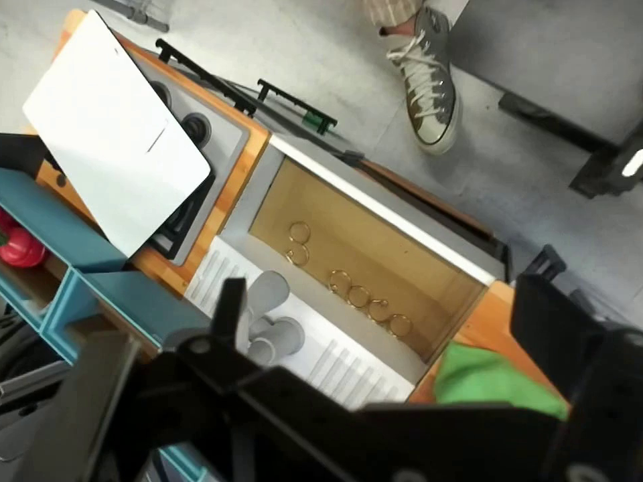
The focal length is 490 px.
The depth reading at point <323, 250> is 73.7 cm.
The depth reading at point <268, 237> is 76.9 cm.
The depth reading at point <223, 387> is 9.4 cm.
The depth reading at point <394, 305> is 70.5 cm.
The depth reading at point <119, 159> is 68.5 cm.
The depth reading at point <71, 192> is 76.5 cm.
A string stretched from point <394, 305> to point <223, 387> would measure 62.6 cm.
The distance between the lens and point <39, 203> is 68.6 cm.
